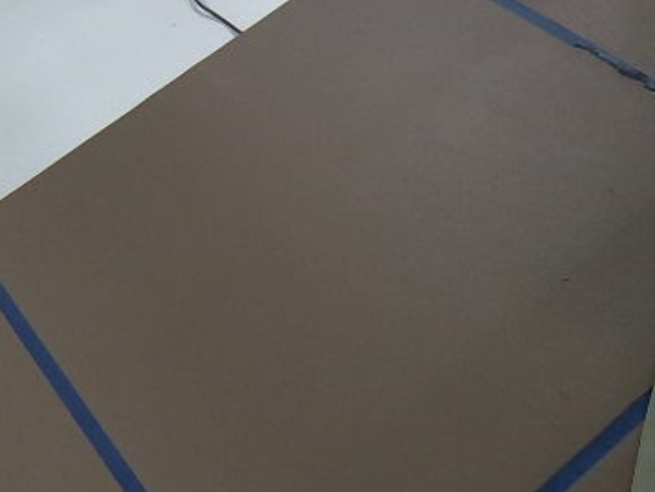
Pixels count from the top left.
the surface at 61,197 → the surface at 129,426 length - 0.191 m.
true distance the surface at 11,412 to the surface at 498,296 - 0.294 m.
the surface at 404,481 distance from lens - 0.433 m.
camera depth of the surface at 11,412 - 0.502 m.
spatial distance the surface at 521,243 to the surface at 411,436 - 0.136 m.
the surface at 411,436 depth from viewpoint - 0.447 m.
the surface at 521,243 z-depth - 0.503 m.
